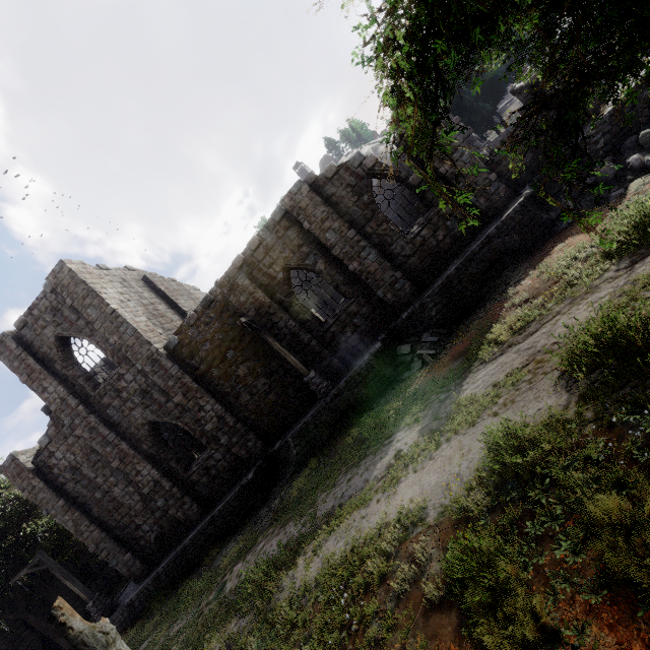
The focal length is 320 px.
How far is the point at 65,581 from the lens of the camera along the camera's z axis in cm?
1622

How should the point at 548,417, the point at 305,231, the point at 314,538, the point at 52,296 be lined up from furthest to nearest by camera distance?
1. the point at 52,296
2. the point at 305,231
3. the point at 314,538
4. the point at 548,417

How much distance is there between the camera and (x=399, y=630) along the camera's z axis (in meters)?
4.66

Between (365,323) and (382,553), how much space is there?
31.1ft

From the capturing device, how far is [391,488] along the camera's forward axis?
752cm

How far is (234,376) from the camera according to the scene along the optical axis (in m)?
15.3

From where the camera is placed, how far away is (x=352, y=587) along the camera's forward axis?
5.94 m

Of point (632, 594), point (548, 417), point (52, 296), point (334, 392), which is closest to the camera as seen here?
point (632, 594)

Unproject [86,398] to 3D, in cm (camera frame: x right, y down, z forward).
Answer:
(-1162, 359, 1585)

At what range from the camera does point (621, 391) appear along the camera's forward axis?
4.91 m

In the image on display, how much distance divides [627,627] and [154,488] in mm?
17771

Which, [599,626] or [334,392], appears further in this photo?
[334,392]

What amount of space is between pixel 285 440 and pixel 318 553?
625 centimetres

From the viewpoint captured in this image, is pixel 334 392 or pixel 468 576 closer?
pixel 468 576

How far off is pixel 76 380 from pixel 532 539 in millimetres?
18714

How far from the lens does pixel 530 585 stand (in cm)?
396

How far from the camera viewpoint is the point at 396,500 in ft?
22.9

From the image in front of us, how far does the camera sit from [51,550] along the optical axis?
22.0m

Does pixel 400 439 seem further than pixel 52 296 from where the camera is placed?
No

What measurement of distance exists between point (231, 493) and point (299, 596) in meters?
8.93

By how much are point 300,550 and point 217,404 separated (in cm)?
835

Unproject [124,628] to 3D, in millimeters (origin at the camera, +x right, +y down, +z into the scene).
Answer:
(-9402, 14211, 15234)

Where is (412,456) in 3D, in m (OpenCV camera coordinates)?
(2.07, 3.10, 7.67)
